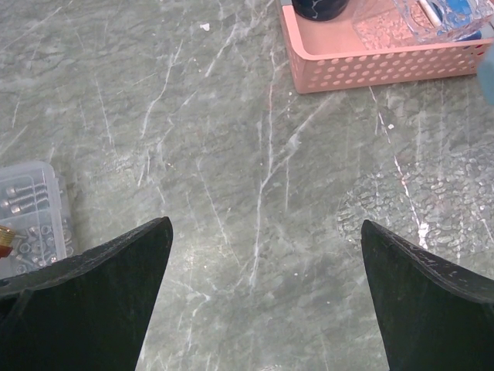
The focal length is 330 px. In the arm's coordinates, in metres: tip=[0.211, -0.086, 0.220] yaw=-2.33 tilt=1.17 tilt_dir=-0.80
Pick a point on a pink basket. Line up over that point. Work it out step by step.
Pink basket: at (335, 65)
Where the gripper would land: (250, 258)
Gap right in the picture ≈ 0.076 m
Gap up in the picture ≈ 0.188 m
Picture right, in the arm's axes = (cos(yaw), sin(yaw)) = (cos(-2.33), sin(-2.33)) = (-0.688, -0.725)
Picture up, in the arm's axes = (-sin(yaw), cos(yaw)) = (0.725, -0.688)
Move = gap right × picture right + gap up × picture up = 0.076 × (-0.688, -0.725) + 0.188 × (0.725, -0.688) = (0.084, -0.184) m
Goal = tip + move = (0.211, -0.086) + (0.084, -0.184) = (0.295, -0.270) m
Distance to move = √(0.084² + (-0.184)²) = 0.202 m
Lined up before moving (within 0.02 m)? 0.202 ≥ 0.02, so no
